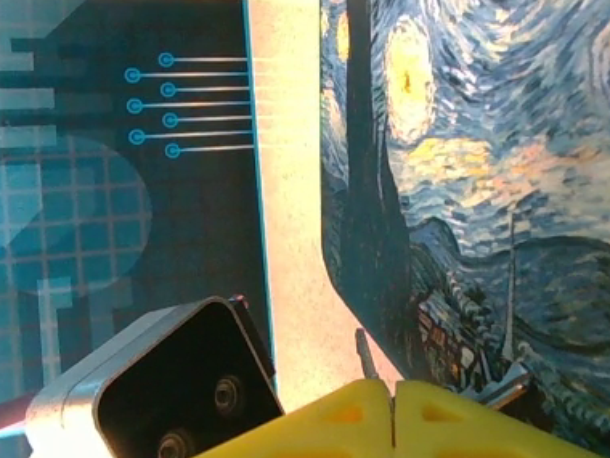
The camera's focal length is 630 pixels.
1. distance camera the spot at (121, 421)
129 mm.
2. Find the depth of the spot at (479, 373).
102 mm.
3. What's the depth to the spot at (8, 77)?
726 mm.
